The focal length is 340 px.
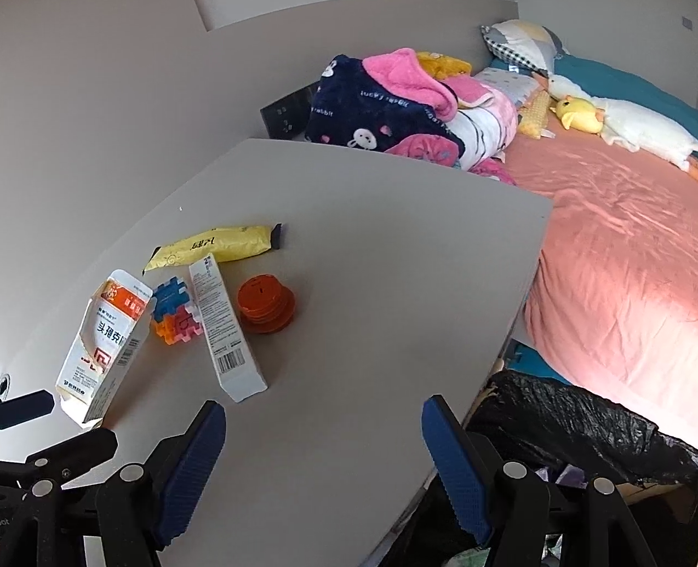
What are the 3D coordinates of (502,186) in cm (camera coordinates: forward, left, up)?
(32.6, -16.5, 10.7)

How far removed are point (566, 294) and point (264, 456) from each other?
724 mm

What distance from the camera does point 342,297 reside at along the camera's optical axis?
10.31 inches

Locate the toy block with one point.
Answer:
[175, 317]

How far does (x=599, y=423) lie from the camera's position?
23.8 centimetres

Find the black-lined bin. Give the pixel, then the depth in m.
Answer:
[597, 432], 0.239 m

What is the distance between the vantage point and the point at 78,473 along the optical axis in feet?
0.318

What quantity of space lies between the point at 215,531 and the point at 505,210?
1.175ft

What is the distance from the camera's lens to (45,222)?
305mm

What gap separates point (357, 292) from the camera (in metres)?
0.262

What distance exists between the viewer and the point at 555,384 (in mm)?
262

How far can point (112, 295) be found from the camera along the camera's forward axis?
0.701 ft

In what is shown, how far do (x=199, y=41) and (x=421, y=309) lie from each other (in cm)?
50.8

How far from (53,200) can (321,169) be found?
36.6cm

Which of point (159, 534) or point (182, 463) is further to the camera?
point (182, 463)

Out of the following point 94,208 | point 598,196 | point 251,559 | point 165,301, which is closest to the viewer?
point 251,559

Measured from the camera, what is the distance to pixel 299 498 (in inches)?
6.53

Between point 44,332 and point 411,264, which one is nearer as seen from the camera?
point 411,264

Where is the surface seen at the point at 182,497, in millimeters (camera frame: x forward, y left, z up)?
(65, 42, -54)
